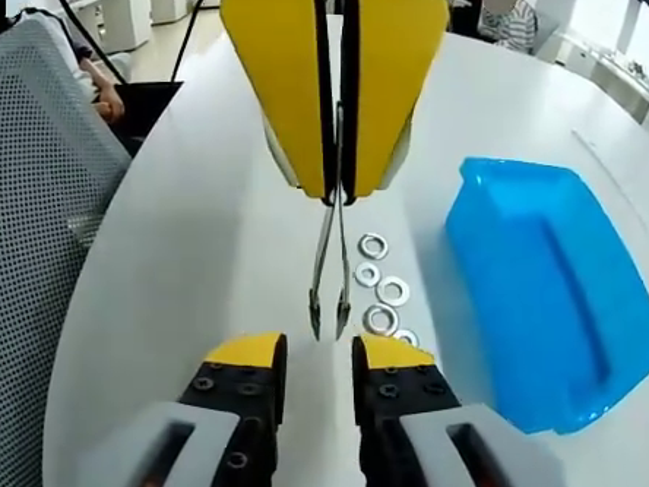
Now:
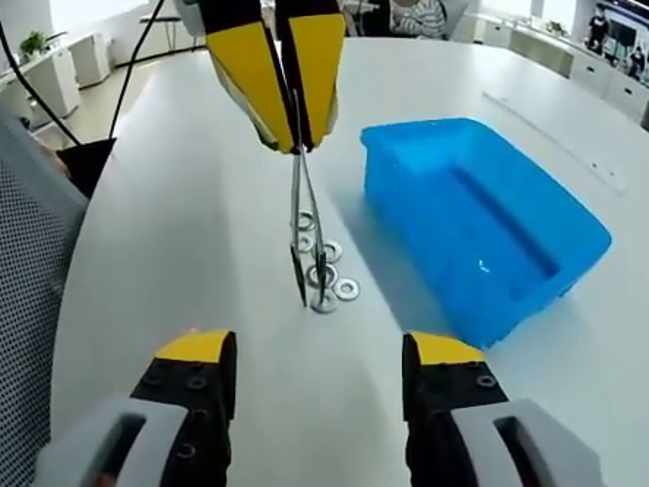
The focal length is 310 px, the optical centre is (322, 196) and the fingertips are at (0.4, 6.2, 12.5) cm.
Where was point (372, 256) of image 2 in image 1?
[438, 309]
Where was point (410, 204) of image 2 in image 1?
[489, 256]
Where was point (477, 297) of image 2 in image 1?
[531, 386]
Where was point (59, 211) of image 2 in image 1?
[95, 164]
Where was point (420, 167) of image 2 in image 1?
[509, 212]
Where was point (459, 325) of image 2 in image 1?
[506, 411]
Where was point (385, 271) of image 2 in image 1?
[448, 331]
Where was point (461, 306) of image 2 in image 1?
[514, 392]
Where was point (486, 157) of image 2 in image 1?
[575, 217]
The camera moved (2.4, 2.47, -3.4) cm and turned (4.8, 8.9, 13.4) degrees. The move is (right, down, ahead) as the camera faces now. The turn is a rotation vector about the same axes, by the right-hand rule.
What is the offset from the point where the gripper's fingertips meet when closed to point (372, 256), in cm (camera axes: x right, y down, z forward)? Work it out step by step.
Same point in image 1: (438, 309)
Lens distortion: too large to triangulate
Depth by eye ≈ 20.0 cm
Right of the camera = (x - centre x) · depth / focal length = (372 - 322) · 20.0 / 310 = 3.2 cm
Down from the camera = (y - centre y) · depth / focal length = (256 - 196) · 20.0 / 310 = 3.9 cm
From the fingertips = (right, down, depth) - fingertips = (3.2, 3.9, 20.0) - (0.4, 6.2, 12.5) = (2.8, -2.3, 7.5) cm
Between the fingers? no
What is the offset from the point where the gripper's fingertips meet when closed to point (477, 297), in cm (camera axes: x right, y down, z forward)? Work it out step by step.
Same point in image 1: (531, 386)
Lens distortion: too large to triangulate
Depth by eye ≈ 13.1 cm
Right of the camera ≈ 7.5 cm
Down from the camera ≈ 4.9 cm
From the fingertips = (right, down, depth) - fingertips = (7.5, 4.9, 13.1) - (0.4, 6.2, 12.5) = (7.1, -1.3, 0.6) cm
Between the fingers? no
